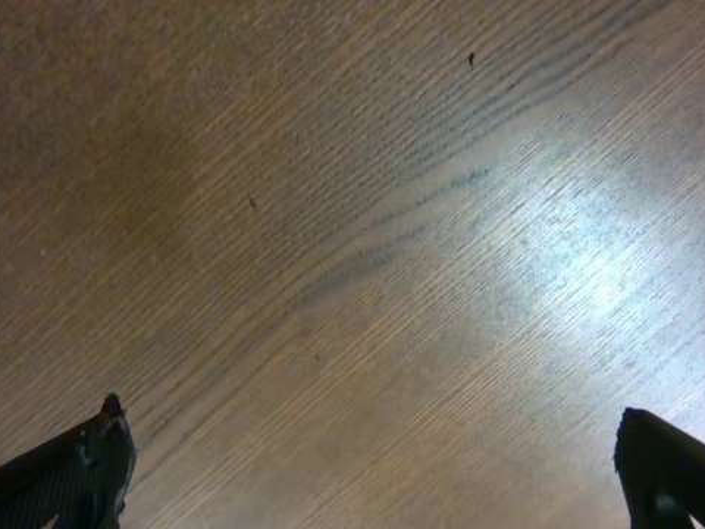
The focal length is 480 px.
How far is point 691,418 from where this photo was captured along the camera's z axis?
26.4 centimetres

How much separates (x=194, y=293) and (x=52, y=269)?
47 millimetres

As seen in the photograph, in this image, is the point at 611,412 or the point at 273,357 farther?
the point at 611,412

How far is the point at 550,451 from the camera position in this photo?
0.809 feet

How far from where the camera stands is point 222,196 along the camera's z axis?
16.9 centimetres

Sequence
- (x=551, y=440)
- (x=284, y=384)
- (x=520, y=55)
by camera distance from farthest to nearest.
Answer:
(x=551, y=440) > (x=284, y=384) > (x=520, y=55)

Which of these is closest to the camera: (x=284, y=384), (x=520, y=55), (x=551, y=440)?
(x=520, y=55)

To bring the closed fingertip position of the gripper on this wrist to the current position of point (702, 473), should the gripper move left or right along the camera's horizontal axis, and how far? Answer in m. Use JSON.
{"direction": "right", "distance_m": 0.050}

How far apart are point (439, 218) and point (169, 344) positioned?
11.6 centimetres

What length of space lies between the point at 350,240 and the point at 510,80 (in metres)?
0.09

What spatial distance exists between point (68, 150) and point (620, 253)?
0.741 ft

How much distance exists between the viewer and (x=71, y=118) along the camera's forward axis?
0.15 meters

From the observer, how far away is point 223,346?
188mm

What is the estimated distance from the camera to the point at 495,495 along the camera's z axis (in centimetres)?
24.8

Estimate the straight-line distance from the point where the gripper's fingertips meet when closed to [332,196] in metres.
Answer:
0.10

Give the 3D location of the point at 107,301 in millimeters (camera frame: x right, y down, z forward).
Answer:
(-88, 13, 173)

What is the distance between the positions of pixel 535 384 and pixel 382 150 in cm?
13.8

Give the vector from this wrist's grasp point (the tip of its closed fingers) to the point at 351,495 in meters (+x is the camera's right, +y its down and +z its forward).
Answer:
(-0.002, 0.075, 0.131)

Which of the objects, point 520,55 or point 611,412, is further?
point 611,412

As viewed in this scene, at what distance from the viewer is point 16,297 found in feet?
0.54

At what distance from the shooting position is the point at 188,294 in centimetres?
17.8

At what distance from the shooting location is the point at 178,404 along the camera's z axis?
191 mm

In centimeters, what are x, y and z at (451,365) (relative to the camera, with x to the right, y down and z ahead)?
(4.5, 4.5, 21.5)

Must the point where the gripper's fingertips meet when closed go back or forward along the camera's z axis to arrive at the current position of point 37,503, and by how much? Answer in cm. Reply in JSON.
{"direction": "back", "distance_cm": 2.5}

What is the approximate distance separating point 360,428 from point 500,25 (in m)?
0.17

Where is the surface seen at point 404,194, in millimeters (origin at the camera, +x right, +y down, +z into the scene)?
(20, -27, 184)

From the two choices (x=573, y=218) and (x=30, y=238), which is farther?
(x=573, y=218)
